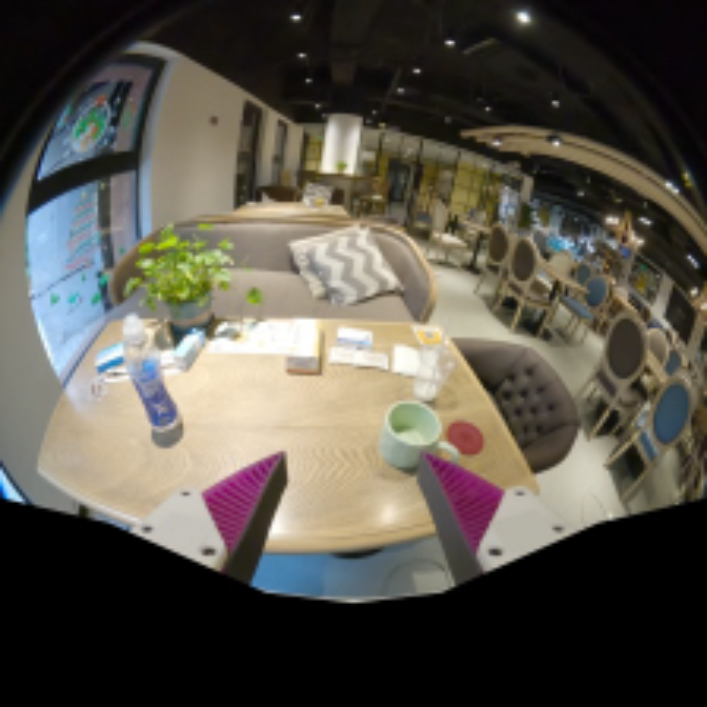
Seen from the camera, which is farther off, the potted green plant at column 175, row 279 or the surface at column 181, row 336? The surface at column 181, row 336 is the more distant one.
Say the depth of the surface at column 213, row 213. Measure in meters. It's roughly 2.538 m from the lens.
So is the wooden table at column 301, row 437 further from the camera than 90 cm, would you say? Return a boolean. False
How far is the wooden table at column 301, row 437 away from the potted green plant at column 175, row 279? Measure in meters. Roughly 0.478 m in a straight line.
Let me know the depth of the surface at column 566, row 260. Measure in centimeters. Close to 281.6 cm.
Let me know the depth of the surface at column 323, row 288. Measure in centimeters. Its depth is about 142.0 cm.
